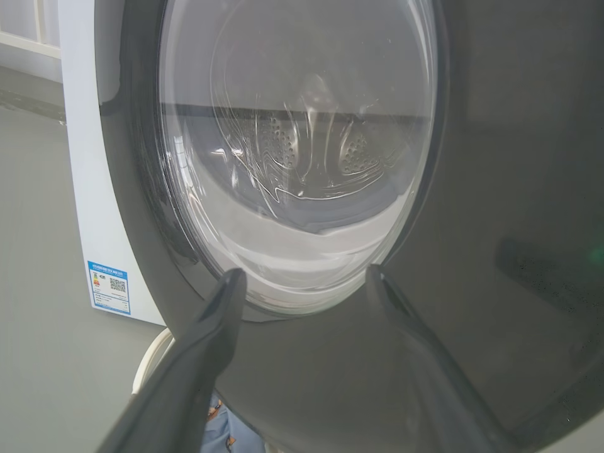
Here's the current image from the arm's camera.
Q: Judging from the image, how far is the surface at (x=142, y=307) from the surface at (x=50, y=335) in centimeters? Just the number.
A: 15
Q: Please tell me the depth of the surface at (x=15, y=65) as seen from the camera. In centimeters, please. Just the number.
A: 119
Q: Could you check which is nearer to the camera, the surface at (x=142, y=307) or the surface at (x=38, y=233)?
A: surface at (x=142, y=307)
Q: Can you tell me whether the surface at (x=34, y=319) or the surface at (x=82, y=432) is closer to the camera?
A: surface at (x=82, y=432)
